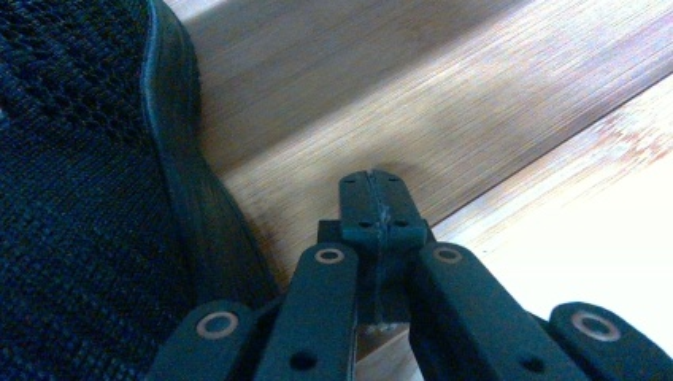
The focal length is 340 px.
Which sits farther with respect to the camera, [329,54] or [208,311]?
[329,54]

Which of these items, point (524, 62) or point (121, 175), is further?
point (524, 62)

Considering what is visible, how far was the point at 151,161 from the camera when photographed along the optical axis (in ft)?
0.364

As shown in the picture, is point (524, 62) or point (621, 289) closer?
point (621, 289)

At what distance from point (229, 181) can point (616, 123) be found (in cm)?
13.6

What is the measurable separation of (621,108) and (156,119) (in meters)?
0.156

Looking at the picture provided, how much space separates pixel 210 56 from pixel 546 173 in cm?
14.6

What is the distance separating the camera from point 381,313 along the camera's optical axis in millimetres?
80

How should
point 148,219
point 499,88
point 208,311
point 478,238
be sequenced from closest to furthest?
point 208,311, point 148,219, point 478,238, point 499,88

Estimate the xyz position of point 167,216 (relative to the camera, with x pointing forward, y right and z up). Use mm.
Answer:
(90, -44, -7)

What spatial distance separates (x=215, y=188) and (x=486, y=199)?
3.63 inches

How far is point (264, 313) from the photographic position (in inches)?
2.45

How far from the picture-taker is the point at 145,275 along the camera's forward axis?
3.58 inches

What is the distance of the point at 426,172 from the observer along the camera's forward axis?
119 millimetres

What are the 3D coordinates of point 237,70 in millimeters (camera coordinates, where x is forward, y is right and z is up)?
(152, -43, 53)

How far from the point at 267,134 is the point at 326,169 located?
2.9 centimetres

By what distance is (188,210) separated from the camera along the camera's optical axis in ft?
0.308

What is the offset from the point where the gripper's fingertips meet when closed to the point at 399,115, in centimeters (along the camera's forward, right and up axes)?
(1.8, 1.4, 3.5)

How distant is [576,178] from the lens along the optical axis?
109 mm

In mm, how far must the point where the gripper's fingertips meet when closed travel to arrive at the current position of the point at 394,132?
34

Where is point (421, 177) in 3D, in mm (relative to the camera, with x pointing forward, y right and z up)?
(119, 30, 4)

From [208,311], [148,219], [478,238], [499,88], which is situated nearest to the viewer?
[208,311]

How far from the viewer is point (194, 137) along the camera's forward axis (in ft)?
0.439

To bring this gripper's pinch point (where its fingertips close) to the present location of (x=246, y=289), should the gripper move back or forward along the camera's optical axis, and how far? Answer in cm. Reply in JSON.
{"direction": "back", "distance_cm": 2.2}

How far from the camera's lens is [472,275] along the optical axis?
6.5 centimetres

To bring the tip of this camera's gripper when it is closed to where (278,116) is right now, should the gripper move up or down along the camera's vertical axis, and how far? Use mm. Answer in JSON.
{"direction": "up", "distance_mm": 36}
